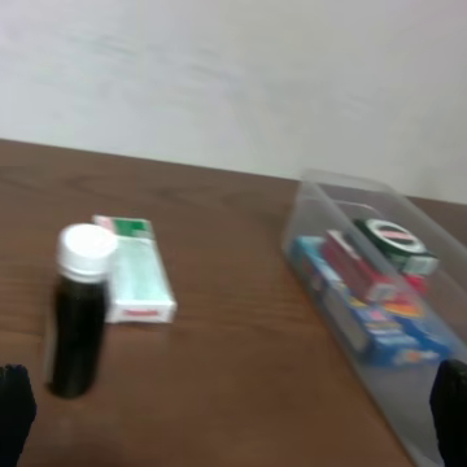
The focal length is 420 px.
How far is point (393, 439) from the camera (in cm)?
31.7
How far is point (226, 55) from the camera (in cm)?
56.7
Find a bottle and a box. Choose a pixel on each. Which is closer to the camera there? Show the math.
Bottle: pixel (87, 244), depth ≈ 22.8 cm
Box: pixel (143, 304), depth ≈ 32.9 cm
Comparison: 22.8 < 32.9
Closer to the camera: bottle
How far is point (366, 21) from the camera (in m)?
0.595
